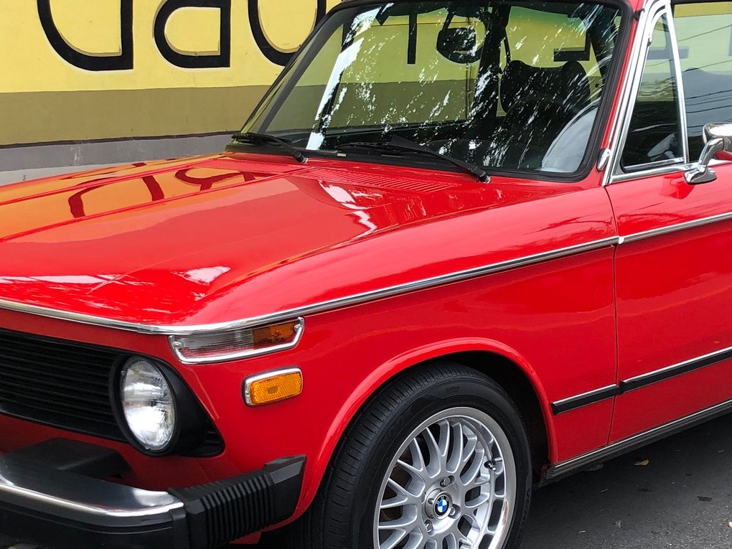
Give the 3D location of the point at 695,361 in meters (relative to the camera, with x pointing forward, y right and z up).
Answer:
(3.81, 1.08, -0.28)

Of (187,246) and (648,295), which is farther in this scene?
(648,295)

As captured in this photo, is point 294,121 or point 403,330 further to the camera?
point 294,121

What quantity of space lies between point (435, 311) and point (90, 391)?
893 mm

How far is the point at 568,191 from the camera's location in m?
3.44

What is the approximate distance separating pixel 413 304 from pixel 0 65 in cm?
490

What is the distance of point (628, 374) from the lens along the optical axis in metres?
3.59

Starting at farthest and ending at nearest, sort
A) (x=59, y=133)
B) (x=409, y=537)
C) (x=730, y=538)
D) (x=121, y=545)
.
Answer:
(x=59, y=133) > (x=730, y=538) > (x=409, y=537) > (x=121, y=545)

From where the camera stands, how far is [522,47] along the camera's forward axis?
3876 millimetres

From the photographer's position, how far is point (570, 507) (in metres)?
4.13

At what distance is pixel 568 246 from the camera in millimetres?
3339

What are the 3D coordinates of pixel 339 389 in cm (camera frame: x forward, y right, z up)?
(287, -6, -28)

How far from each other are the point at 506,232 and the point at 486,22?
42.9 inches

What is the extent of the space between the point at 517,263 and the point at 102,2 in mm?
5002

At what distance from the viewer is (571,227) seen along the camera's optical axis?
11.0ft

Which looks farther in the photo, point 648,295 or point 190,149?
point 190,149

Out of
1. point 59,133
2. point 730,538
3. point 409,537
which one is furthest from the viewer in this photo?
point 59,133

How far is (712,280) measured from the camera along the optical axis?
3774 millimetres

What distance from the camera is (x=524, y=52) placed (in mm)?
3864

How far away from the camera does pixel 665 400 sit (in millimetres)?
3774

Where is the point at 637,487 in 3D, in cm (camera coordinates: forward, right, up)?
(428, 101, -79)

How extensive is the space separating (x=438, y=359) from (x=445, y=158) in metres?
0.78

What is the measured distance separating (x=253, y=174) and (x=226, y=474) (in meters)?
1.29
